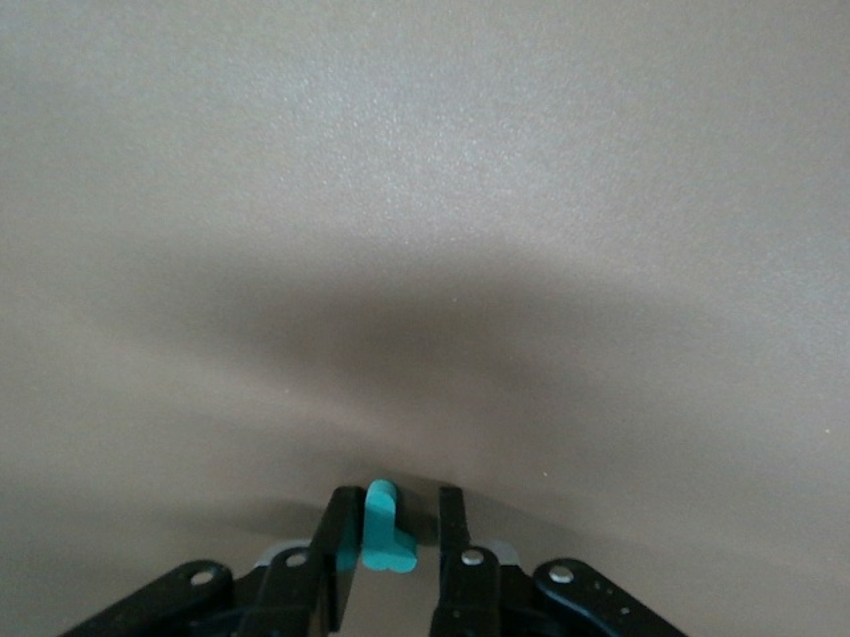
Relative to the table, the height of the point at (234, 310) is 0mm.
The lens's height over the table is 142mm.
